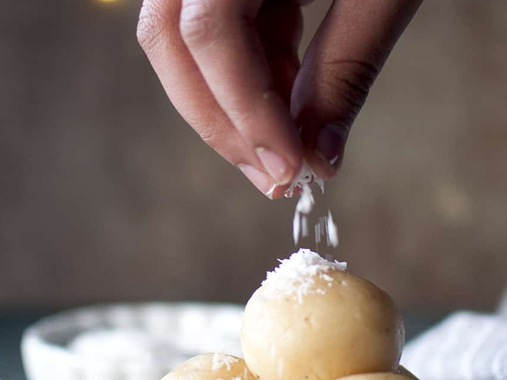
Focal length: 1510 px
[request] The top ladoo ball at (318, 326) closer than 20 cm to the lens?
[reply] no
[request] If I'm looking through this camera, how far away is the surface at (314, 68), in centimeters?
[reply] Looks like 43.0 cm.
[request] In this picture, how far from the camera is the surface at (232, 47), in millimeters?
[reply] Roughly 410 mm.
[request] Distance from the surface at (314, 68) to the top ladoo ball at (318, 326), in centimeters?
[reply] Around 8.0 cm, point to point.
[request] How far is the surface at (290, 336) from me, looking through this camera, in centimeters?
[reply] Close to 39.3 cm.
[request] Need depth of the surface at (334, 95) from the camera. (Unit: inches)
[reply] Roughly 16.9 in from the viewpoint.
